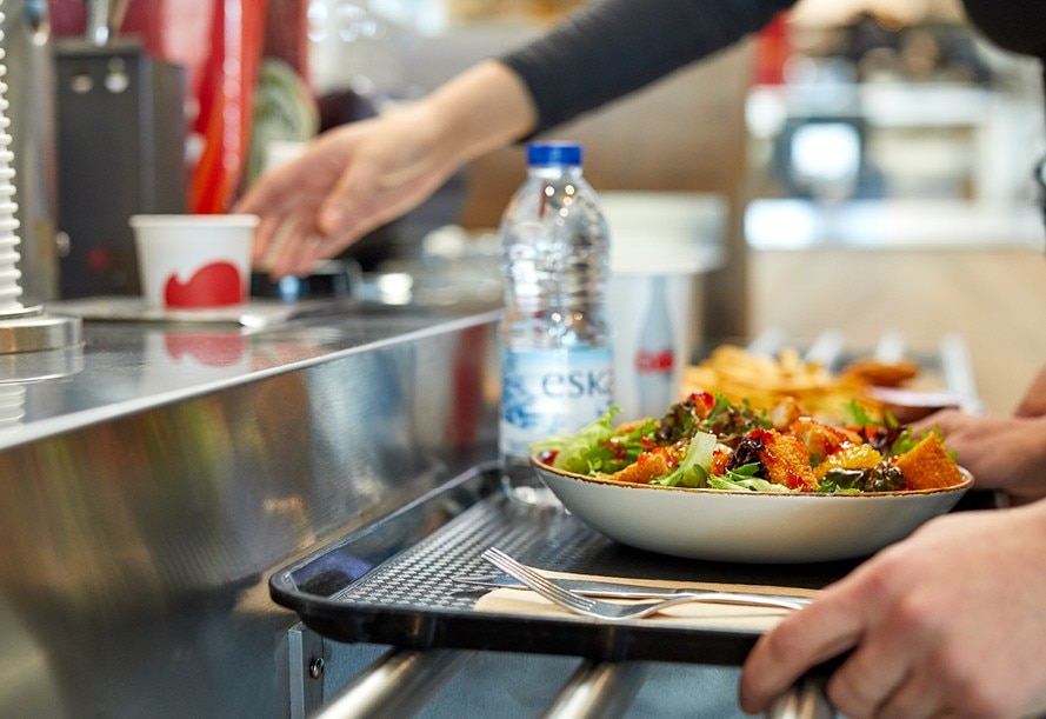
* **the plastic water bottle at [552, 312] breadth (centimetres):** 7.0
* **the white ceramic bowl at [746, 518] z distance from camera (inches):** 37.5
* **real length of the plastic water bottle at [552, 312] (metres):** 0.253
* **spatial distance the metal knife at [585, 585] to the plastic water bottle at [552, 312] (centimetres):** 48.4
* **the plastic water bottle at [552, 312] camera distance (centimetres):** 138.3
